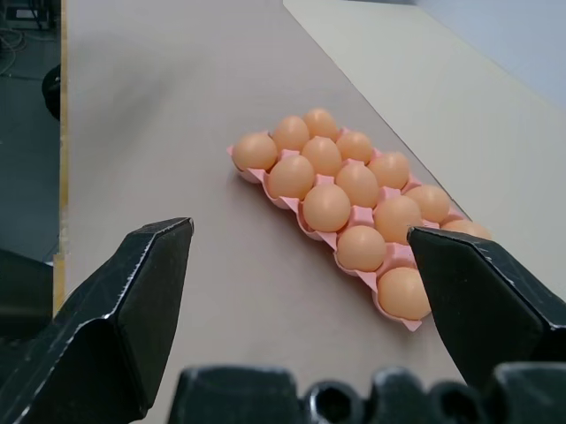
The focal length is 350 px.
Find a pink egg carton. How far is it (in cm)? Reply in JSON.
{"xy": [398, 253], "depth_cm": 27.8}
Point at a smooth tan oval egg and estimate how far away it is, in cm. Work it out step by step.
Pixel: (401, 295)
Endpoints: (393, 270), (409, 319)
Size in pixels = sqrt((409 - 393)**2 + (319 - 270)**2) = 52 px
Actual size ~ 3.7 cm
Distance = focal length * actual size / size in pixels = 350 * 3.7 / 52 = 24.9 cm
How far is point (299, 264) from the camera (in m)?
0.290
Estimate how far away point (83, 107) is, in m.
0.384
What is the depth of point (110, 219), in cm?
28.7
